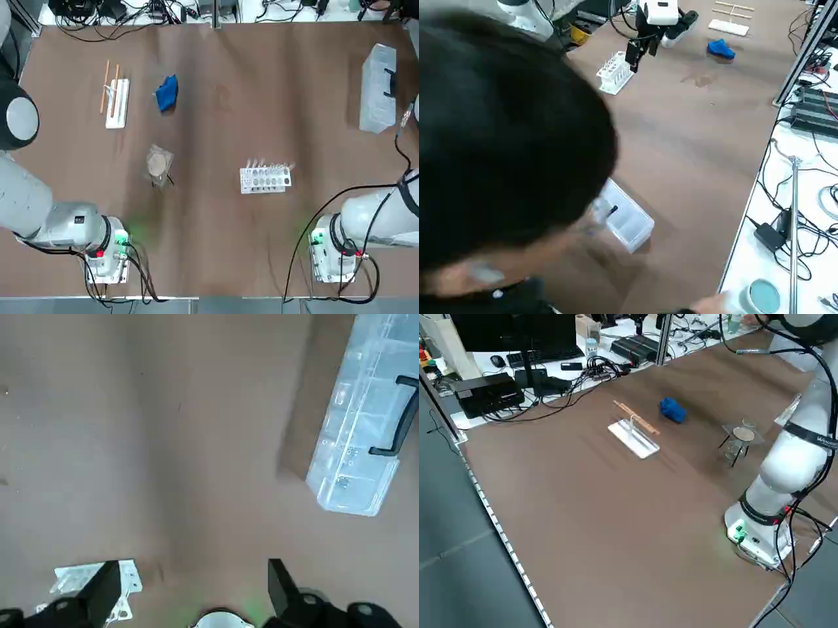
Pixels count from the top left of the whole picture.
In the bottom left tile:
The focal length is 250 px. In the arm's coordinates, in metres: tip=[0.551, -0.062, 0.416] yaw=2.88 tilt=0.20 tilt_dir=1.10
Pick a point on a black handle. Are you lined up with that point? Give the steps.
Black handle: at (406, 421)
Going straight down, the gripper lands at: (214, 439)
Offset right in the picture ≈ 0.319 m
Offset up in the picture ≈ 0.049 m
Picture right, in the arm's axes = (cos(yaw), sin(yaw)) = (cos(2.88), sin(2.88)) = (-0.966, 0.259)
Picture up, in the arm's axes = (-sin(yaw), cos(yaw)) = (-0.259, -0.966)
Move = offset right × picture right + offset up × picture up = 0.319 × (-0.966, 0.259) + 0.049 × (-0.259, -0.966) = (-0.321, 0.035) m
Target = tip + move = (0.551, -0.062) + (-0.321, 0.035) = (0.230, -0.027) m
Length of the move = √((-0.321)² + 0.035²) = 0.323 m
Lined up (within 0.02 m)? 0.323 ≥ 0.02, so no
